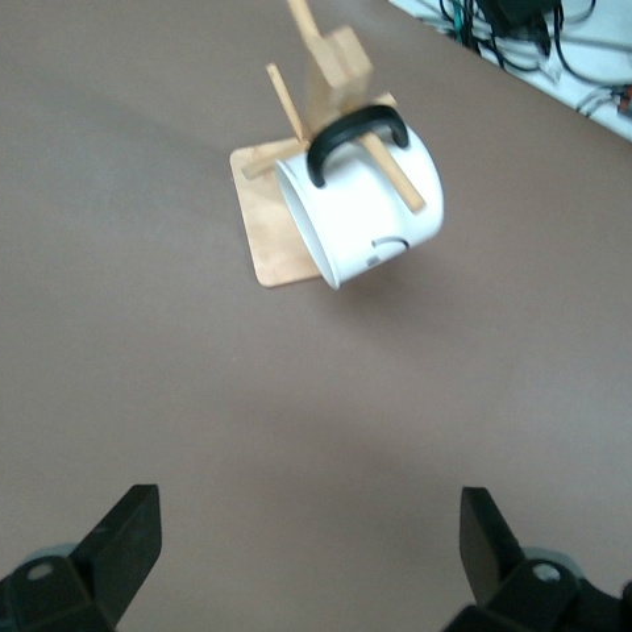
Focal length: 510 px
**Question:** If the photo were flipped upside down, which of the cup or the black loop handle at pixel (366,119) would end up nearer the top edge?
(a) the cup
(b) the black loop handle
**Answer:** (a)

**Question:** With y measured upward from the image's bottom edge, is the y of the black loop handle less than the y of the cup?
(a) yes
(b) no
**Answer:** (b)

